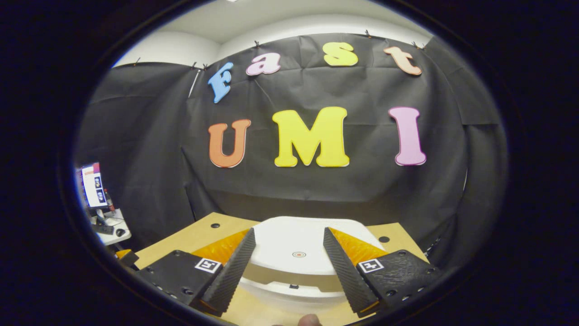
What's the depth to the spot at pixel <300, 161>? Approximately 66.4 cm.
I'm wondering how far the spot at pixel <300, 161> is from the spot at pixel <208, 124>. About 68.2 cm apart.
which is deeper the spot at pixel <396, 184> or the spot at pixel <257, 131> The spot at pixel <257, 131> is farther.
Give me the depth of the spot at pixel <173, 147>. 77.5 cm.
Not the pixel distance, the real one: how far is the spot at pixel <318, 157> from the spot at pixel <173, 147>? Just about 99.9 cm.
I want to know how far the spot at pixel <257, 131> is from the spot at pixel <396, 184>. Somewhere around 74.8 cm.
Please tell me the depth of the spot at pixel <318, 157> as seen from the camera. It's 63.7 cm away.
